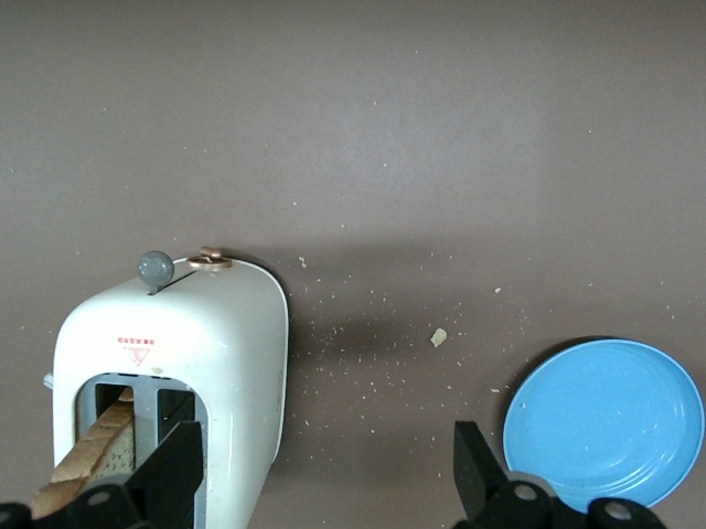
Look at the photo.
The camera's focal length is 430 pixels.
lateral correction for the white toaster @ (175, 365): Left
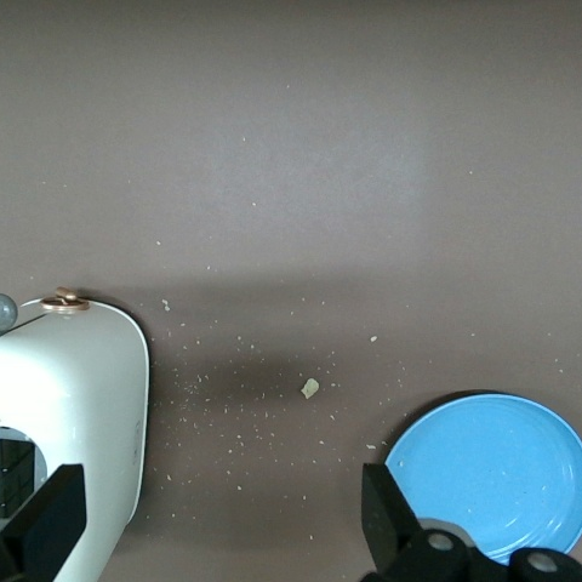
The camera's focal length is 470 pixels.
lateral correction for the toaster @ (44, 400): Left
